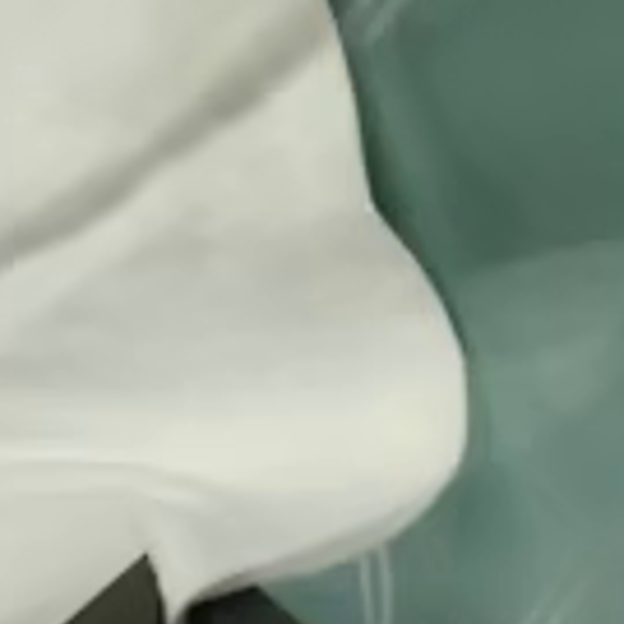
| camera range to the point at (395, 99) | 7.8 inches |
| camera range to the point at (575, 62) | 7.0 inches |
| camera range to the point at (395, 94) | 7.8 inches |
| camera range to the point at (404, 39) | 7.6 inches |
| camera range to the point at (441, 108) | 7.6 inches |
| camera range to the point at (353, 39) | 7.8 inches |
